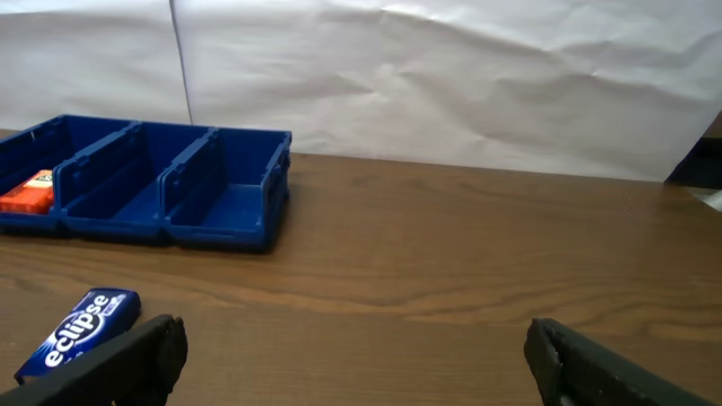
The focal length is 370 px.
| the blue three-compartment tray at (176, 164) side relative to gripper (left/right) | left |
| the blue rectangular candy pack at (104, 315) separation from fingertips (cm) | 25.9 |
| forward reach from the jaw tips to the blue three-compartment tray at (176, 164) (cm) | 26.4 |
